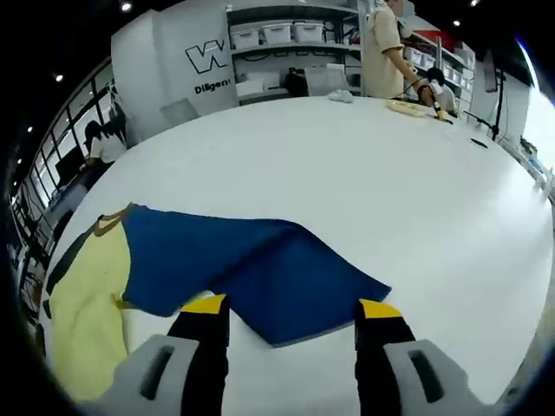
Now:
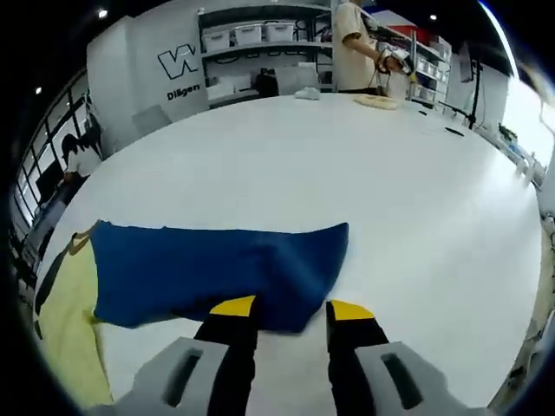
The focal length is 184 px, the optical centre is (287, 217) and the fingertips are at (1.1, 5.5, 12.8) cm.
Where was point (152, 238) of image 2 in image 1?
[188, 224]
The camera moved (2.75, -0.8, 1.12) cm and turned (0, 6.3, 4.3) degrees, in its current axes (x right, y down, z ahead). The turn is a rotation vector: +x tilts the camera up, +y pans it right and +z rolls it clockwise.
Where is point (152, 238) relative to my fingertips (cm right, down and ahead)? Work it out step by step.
Match in image 1: (188, 224)
Lens distortion: too large to triangulate
Depth by eye ≈ 17.7 cm
Right of the camera ≈ -16.5 cm
Down from the camera ≈ 2.6 cm
Offset = (right, down, depth) - fingertips = (-16.5, 2.6, 17.7) - (1.1, 5.5, 12.8) = (-17.6, -2.9, 4.9) cm
Between the fingers? no
